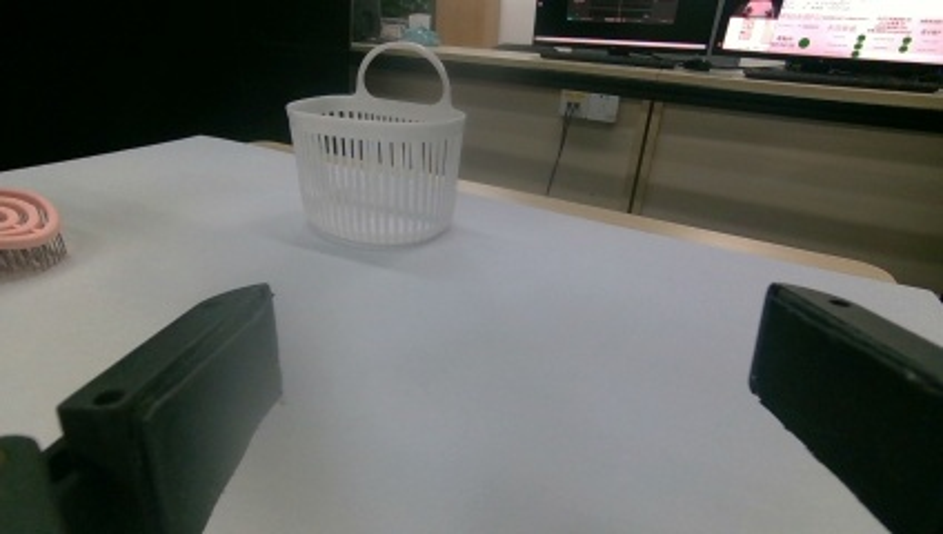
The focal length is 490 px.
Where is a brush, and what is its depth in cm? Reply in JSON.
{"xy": [30, 239], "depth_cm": 29.6}
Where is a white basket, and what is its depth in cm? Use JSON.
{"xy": [379, 147], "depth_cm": 33.5}
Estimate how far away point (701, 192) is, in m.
1.428
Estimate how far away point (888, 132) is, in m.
1.178
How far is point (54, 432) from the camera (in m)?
0.196
